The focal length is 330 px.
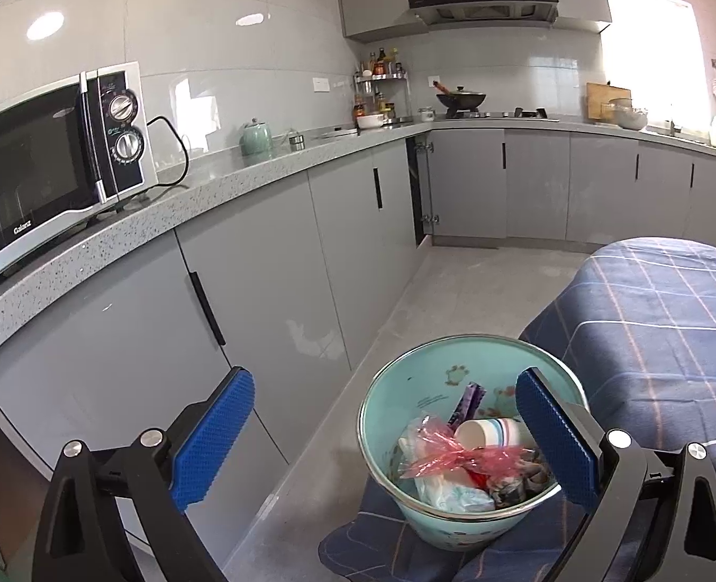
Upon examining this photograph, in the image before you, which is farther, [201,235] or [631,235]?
[631,235]

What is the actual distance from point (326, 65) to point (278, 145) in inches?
30.73

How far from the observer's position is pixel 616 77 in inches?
53.05

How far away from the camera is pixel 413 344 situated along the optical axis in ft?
4.15

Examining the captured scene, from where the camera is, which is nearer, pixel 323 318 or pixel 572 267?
pixel 323 318

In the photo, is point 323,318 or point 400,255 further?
point 400,255

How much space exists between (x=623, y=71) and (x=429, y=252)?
2012 mm

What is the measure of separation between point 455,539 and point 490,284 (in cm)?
146.0

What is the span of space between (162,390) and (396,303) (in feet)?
3.81

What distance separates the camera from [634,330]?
27.5 cm

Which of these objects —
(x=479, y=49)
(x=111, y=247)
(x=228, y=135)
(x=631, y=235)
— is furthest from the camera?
(x=479, y=49)

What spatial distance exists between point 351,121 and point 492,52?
114.7 centimetres

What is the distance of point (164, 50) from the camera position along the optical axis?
0.77 metres

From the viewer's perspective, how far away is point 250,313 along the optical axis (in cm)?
63.9

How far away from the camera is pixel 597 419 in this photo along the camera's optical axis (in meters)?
0.23

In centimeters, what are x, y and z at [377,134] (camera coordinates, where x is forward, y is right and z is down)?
(104.9, 6.2, -54.6)

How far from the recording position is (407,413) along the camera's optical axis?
38.0 centimetres

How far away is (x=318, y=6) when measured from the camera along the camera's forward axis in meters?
1.44

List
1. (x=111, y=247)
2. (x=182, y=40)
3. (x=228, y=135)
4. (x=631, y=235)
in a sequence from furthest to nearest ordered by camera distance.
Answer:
(x=631, y=235) → (x=228, y=135) → (x=182, y=40) → (x=111, y=247)

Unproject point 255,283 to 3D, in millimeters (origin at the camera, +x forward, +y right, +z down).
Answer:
(642, -209, -14)

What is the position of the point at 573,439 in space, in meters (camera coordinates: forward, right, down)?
(0.064, 0.054, 0.039)

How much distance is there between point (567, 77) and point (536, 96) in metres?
0.29

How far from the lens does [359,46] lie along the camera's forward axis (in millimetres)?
1949
